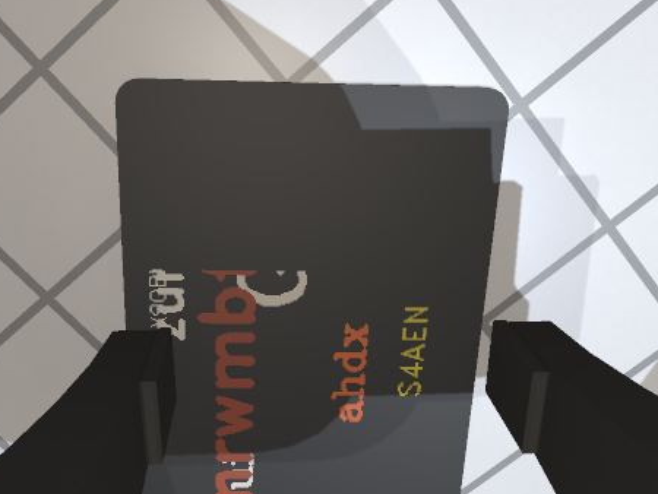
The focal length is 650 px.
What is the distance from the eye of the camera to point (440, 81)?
0.090 m

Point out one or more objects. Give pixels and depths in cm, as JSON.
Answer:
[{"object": "card", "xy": [307, 325], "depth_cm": 9.8}]

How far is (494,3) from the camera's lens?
0.088 meters

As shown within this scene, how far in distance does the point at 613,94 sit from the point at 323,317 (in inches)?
2.04

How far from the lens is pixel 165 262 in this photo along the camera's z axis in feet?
0.303

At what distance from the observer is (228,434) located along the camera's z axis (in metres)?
0.102

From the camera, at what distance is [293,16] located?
0.086 m

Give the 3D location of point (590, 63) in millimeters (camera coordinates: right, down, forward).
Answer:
(36, -25, 92)

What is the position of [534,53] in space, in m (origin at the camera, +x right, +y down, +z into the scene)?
(0.028, -0.026, 0.090)

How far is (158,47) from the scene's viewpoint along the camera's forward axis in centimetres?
8.5

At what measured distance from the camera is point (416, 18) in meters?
0.087

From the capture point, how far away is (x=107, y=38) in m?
0.084
